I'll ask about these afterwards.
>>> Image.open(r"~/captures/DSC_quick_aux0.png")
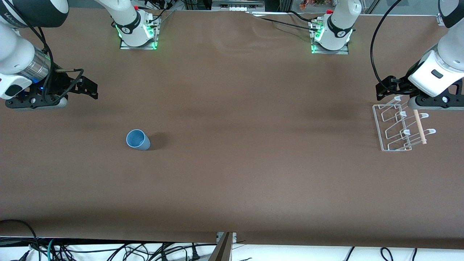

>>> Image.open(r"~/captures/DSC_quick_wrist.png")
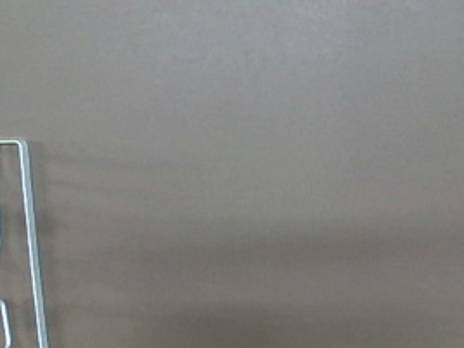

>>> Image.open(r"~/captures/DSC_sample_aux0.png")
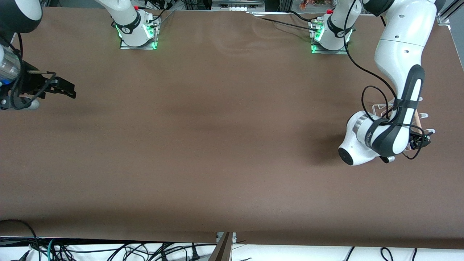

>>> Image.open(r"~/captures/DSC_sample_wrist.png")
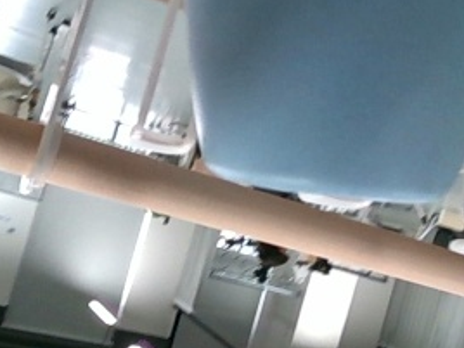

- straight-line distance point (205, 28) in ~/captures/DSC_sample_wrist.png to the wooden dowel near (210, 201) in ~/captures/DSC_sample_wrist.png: 47mm
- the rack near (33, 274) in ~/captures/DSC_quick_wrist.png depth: 587mm
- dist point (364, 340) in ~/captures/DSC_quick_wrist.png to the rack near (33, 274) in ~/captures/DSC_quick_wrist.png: 292mm
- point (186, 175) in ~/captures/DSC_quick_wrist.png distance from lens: 565mm
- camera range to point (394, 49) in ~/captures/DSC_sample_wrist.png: 163mm
